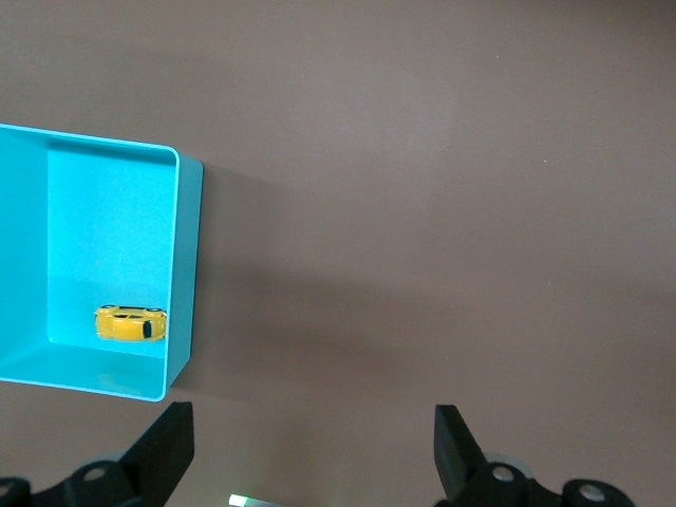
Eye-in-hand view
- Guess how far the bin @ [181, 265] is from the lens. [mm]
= 520
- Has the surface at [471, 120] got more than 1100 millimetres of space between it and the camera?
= no
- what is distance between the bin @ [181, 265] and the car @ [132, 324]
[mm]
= 125
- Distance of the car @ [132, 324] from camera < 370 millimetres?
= no
